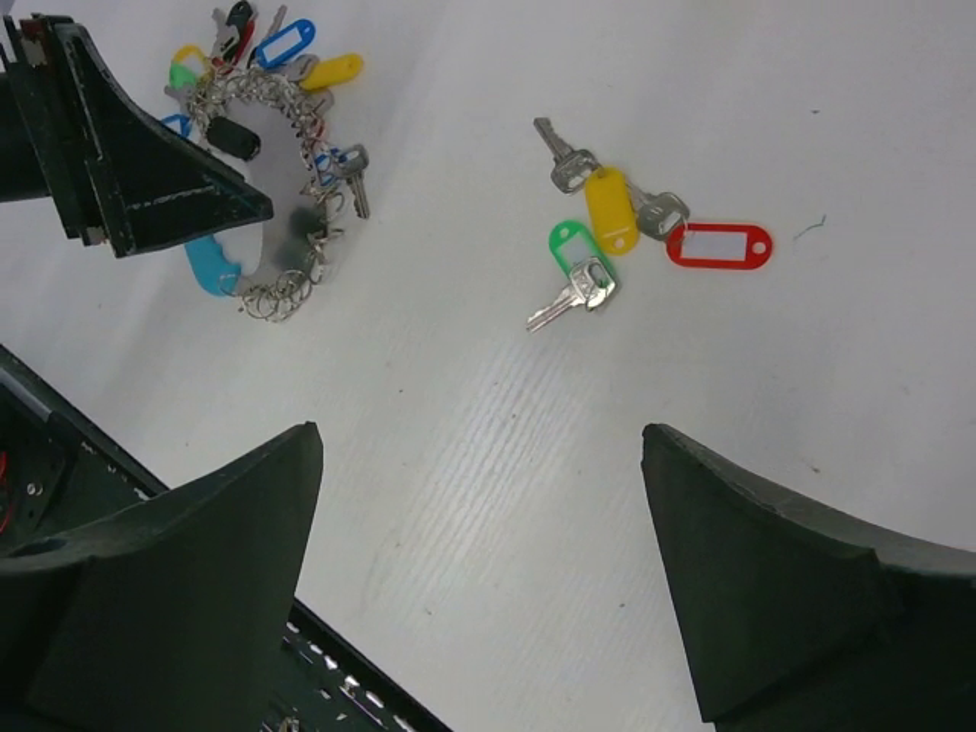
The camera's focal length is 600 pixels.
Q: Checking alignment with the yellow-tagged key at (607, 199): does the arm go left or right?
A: I'd say right.
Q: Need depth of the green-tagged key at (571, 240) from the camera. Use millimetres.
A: Close to 319 millimeters.
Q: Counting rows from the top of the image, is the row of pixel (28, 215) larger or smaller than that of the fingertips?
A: The row number is smaller for pixel (28, 215).
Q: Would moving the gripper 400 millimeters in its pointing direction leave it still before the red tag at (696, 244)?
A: no
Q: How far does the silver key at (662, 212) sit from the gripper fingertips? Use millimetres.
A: Around 202 millimeters to the silver key at (662, 212).
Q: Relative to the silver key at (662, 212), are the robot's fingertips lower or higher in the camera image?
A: In the camera image, the robot's fingertips appear lower than the silver key at (662, 212).
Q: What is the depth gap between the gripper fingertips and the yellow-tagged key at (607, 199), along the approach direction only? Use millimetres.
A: 183 millimeters more.
